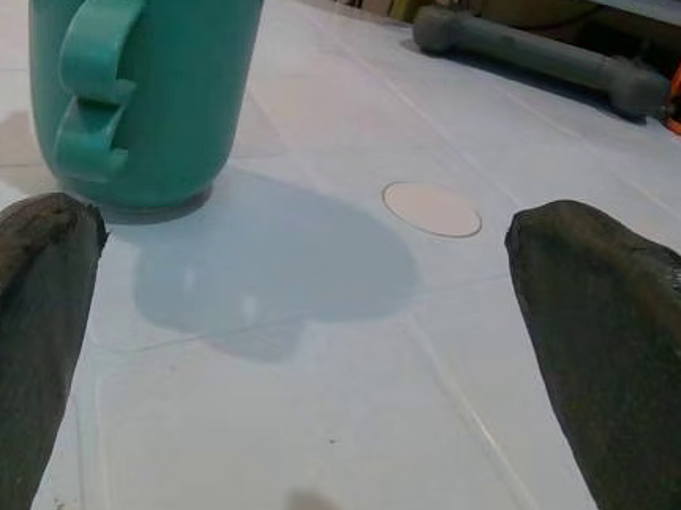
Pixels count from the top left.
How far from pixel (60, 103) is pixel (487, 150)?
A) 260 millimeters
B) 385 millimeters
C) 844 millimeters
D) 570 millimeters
A
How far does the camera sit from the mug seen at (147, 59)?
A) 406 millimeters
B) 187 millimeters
B
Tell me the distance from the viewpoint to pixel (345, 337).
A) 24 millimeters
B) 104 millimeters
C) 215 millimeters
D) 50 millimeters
C
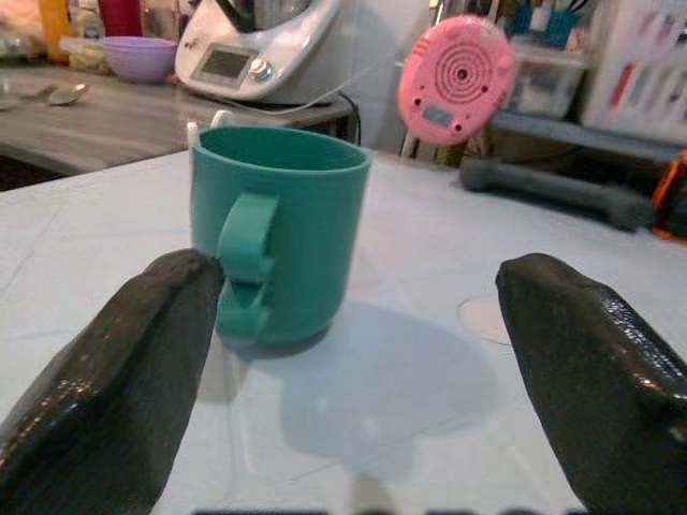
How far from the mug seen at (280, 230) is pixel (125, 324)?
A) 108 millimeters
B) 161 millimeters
A
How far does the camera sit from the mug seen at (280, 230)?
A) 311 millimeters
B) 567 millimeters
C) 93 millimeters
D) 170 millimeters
D
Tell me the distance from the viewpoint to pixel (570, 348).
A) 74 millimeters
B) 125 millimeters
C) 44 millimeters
A
